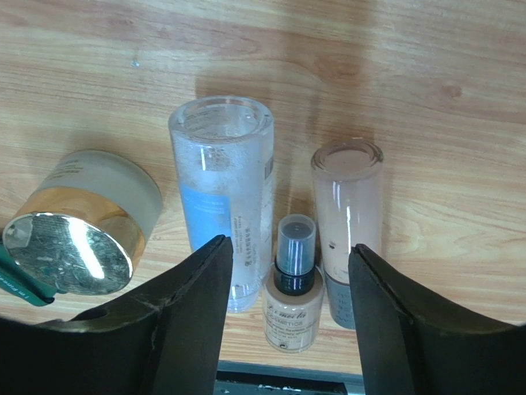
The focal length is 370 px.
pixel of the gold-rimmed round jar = (x=78, y=233)
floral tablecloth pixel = Floral tablecloth not visible
